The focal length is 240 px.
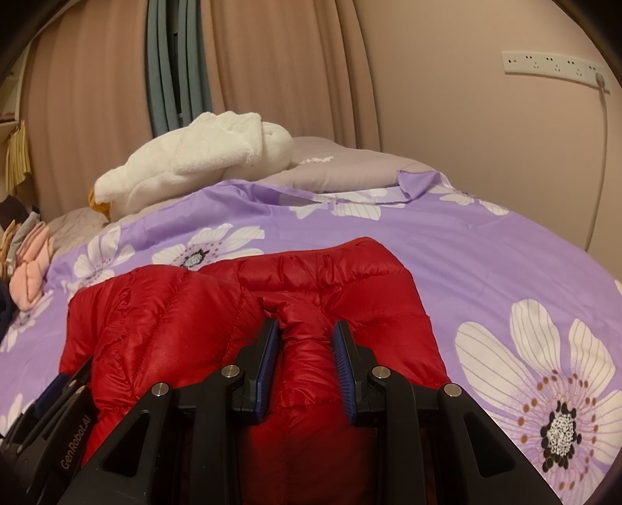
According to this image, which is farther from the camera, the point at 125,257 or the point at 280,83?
the point at 280,83

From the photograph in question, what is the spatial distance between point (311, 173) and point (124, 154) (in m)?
1.102

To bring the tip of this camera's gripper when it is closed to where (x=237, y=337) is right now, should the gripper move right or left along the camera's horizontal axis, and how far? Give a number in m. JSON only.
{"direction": "left", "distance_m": 0.037}

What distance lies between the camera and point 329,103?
1023mm

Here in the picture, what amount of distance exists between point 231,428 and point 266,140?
0.518 meters

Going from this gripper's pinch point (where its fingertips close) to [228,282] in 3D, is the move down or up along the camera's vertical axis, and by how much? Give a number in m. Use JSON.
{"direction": "up", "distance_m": 0.028}

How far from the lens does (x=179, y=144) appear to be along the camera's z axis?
42.4 centimetres

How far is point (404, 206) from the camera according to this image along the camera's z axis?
376mm

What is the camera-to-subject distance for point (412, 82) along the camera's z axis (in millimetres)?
766

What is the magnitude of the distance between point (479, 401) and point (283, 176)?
0.451 m

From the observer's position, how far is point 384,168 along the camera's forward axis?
47.1cm

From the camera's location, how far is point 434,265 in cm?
22.1

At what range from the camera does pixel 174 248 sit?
1.215 ft

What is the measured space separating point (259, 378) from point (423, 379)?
0.066 meters

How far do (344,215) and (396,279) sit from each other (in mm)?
232

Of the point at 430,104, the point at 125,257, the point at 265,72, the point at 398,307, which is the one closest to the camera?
the point at 398,307

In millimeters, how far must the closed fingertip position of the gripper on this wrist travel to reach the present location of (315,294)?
24

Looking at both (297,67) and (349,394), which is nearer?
(349,394)

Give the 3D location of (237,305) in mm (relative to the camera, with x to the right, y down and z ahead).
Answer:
(-40, 21, 132)

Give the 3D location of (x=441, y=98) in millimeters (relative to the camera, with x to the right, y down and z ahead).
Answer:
(516, -658, 664)

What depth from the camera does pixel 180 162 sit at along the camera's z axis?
1.359ft

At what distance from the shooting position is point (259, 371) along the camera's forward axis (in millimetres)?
74

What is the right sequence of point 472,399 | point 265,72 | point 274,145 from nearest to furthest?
point 472,399 → point 274,145 → point 265,72

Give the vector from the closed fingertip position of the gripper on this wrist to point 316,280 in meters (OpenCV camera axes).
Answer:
(0.003, -0.029, 0.016)

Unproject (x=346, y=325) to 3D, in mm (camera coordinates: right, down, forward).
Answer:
(16, 24, 102)

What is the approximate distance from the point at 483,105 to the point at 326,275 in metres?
0.861

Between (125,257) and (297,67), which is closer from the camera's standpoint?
(125,257)
